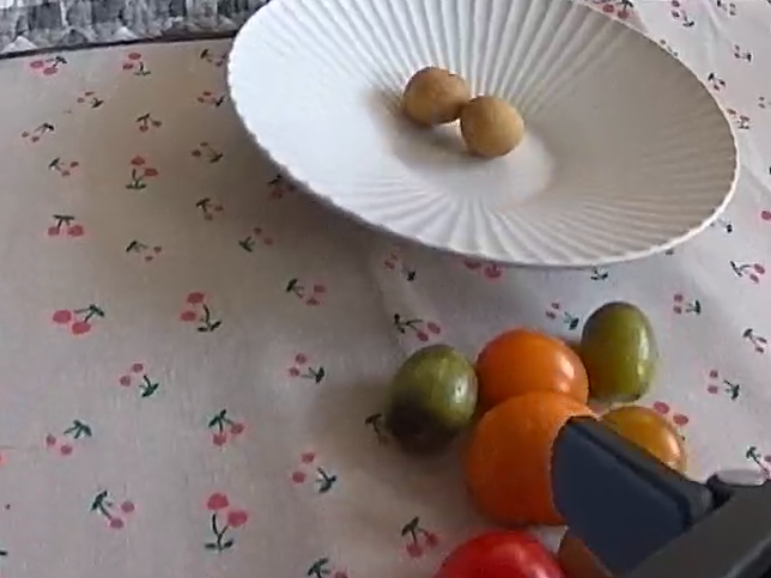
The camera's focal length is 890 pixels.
If a crop mistakenly cut the part of the white ribbed plate at (x=620, y=168) out of the photo, which half was removed, right or left?
A. left
B. right
B

If the camera pans left, will the white ribbed plate at (x=620, y=168) drift toward the middle of the frame?
A. no
B. yes
A

